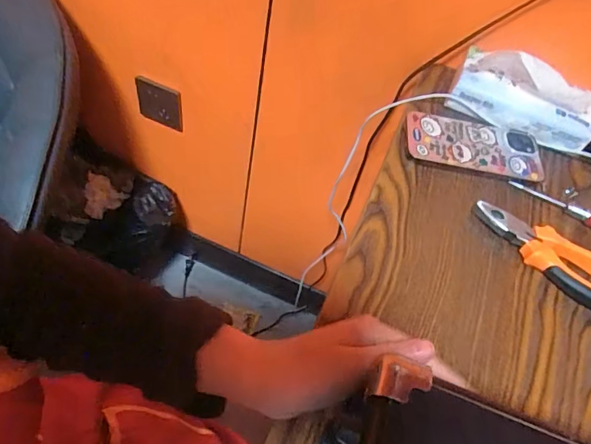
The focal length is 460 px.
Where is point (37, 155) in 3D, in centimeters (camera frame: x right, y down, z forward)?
(-44.7, -11.6, 79.7)

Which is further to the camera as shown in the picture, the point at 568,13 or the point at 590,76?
the point at 590,76

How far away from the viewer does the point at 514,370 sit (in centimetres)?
35.6

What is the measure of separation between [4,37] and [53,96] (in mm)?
113

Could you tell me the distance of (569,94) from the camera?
18.40 inches

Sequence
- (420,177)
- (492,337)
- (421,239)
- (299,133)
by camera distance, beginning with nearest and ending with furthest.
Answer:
(492,337) < (421,239) < (420,177) < (299,133)

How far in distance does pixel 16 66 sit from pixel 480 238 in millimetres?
740

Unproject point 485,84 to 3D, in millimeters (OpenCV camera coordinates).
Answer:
(202, -146, 489)

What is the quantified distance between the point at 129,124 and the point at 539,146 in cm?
88.8

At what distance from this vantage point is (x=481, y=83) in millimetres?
490

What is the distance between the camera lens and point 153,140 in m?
1.101

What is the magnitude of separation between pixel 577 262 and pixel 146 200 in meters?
0.766

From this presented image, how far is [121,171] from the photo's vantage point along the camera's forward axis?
99.2 centimetres

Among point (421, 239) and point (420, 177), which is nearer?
point (421, 239)

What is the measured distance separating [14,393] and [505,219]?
0.402 m

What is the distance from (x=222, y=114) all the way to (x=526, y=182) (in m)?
0.717

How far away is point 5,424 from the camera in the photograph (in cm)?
26.1

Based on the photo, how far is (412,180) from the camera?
1.492ft

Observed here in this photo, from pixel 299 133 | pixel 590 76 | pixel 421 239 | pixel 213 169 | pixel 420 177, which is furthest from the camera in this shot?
pixel 213 169

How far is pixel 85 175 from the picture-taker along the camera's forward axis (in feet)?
3.181

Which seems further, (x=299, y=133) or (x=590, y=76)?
(x=299, y=133)

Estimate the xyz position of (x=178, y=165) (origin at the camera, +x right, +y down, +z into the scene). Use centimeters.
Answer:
(-29.5, -14.4, 116.3)

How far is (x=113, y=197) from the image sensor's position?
0.969 m
